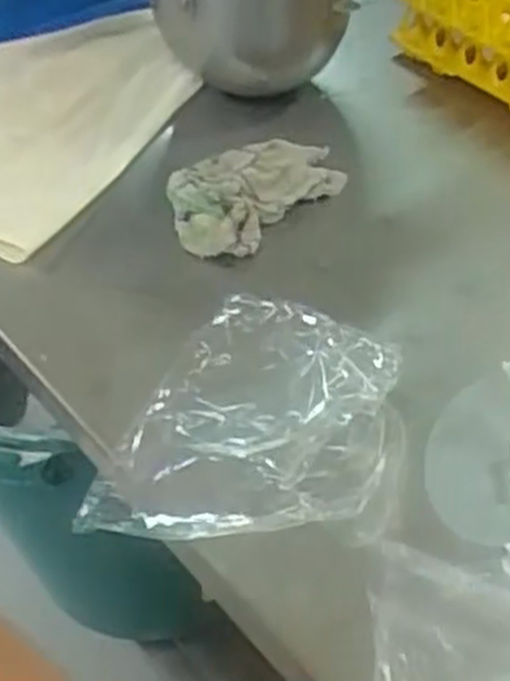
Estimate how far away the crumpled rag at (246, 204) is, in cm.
79.3
